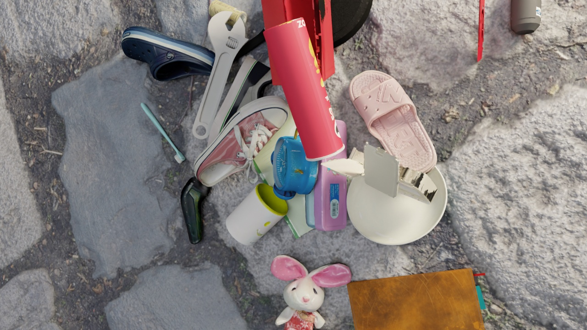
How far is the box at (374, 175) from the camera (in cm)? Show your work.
Edges: (331, 159), (430, 203)
Physical size parallel to the image plane ≈ 17.8 cm
Size in pixels = √((430 - 331)² + (203 - 159)²) = 108 px
Focal length ≈ 420 px
Depth = focal length · physical size / size in pixels = 420 · 17.8 / 108 = 69.2 cm
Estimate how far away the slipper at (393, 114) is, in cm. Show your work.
Edges: (364, 71), (424, 172)
Physical size parallel to the image plane ≈ 21.7 cm
Size in pixels = √((424 - 364)² + (172 - 71)²) = 117 px
Depth = focal length · physical size / size in pixels = 420 · 21.7 / 117 = 77.9 cm
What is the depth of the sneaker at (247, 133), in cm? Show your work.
Edges: (280, 97), (205, 186)
Physical size parallel to the image plane ≈ 23.1 cm
Size in pixels = √((280 - 205)² + (186 - 97)²) = 116 px
Depth = focal length · physical size / size in pixels = 420 · 23.1 / 116 = 83.6 cm
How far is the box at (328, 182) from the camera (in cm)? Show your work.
Edges: (336, 120), (335, 230)
Physical size parallel to the image plane ≈ 21.4 cm
Size in pixels = √((336 - 335)² + (230 - 120)²) = 110 px
Depth = focal length · physical size / size in pixels = 420 · 21.4 / 110 = 81.7 cm
